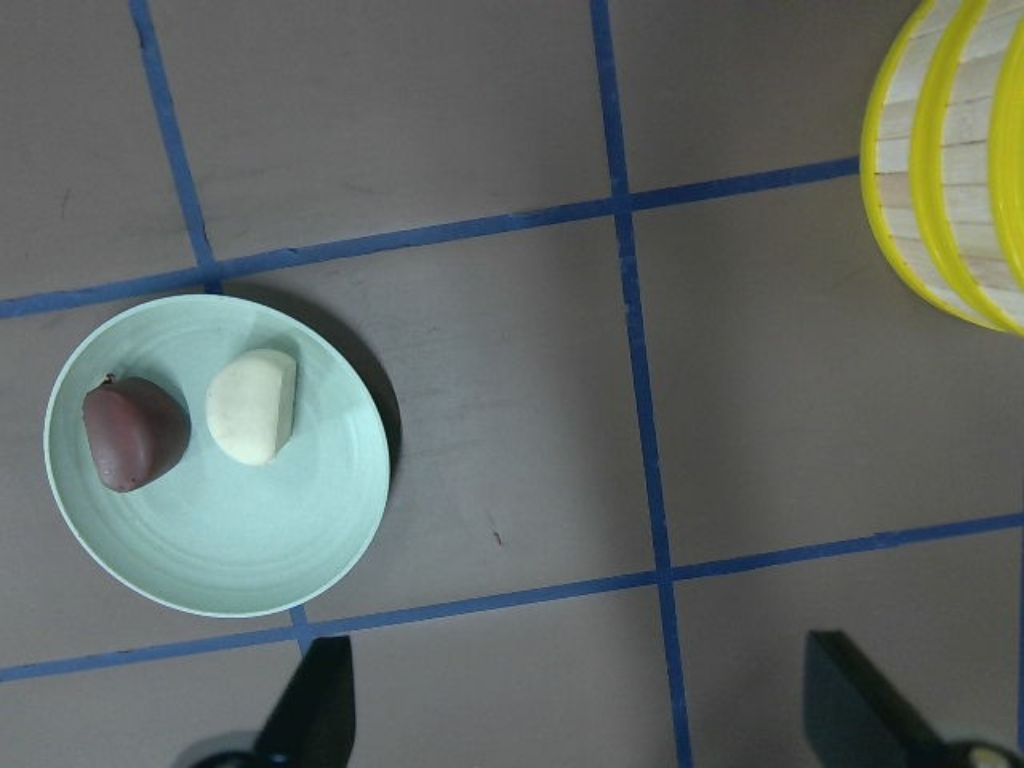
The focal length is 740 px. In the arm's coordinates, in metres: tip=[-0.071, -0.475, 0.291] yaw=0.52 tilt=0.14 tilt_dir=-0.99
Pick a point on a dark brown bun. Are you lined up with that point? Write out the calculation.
Dark brown bun: pixel (127, 437)
Spot straight below the gripper: (532, 363)
Gap right in the image ≈ -0.226 m
Gap up in the image ≈ -0.030 m
Image right, in the arm's axes = (cos(yaw), sin(yaw)) = (cos(0.52), sin(0.52)) = (0.868, 0.497)
Image up, in the arm's axes = (-sin(yaw), cos(yaw)) = (-0.497, 0.868)
Move = gap right × image right + gap up × image up = -0.226 × (0.868, 0.497) + (-0.030) × (-0.497, 0.868) = (-0.181, -0.138) m
New position = tip + move = (-0.071, -0.475) + (-0.181, -0.138) = (-0.252, -0.613) m
Length of the move = √((-0.181)² + (-0.138)²) = 0.228 m
Lined up (within 0.02 m)? 0.228 ≥ 0.02, so no
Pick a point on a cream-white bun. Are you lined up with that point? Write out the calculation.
Cream-white bun: pixel (253, 408)
Spot straight below the gripper: (532, 363)
Gap right in the image ≈ -0.154 m
Gap up in the image ≈ -0.014 m
Image right, in the arm's axes = (cos(yaw), sin(yaw)) = (cos(0.52), sin(0.52)) = (0.868, 0.497)
Image up, in the arm's axes = (-sin(yaw), cos(yaw)) = (-0.497, 0.868)
Move = gap right × image right + gap up × image up = -0.154 × (0.868, 0.497) + (-0.014) × (-0.497, 0.868) = (-0.127, -0.089) m
New position = tip + move = (-0.071, -0.475) + (-0.127, -0.089) = (-0.198, -0.564) m
Length of the move = √((-0.127)² + (-0.089)²) = 0.155 m
Lined up (within 0.02 m)? 0.155 ≥ 0.02, so no
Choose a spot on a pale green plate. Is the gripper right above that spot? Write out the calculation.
Pale green plate: pixel (240, 543)
Spot straight below the gripper: (532, 363)
Gap right in the image ≈ -0.184 m
Gap up in the image ≈ -0.112 m
Image right, in the arm's axes = (cos(yaw), sin(yaw)) = (cos(0.52), sin(0.52)) = (0.868, 0.497)
Image up, in the arm's axes = (-sin(yaw), cos(yaw)) = (-0.497, 0.868)
Move = gap right × image right + gap up × image up = -0.184 × (0.868, 0.497) + (-0.112) × (-0.497, 0.868) = (-0.104, -0.189) m
New position = tip + move = (-0.071, -0.475) + (-0.104, -0.189) = (-0.175, -0.664) m
Length of the move = √((-0.104)² + (-0.189)²) = 0.216 m
Lined up (within 0.02 m)? 0.216 ≥ 0.02, so no
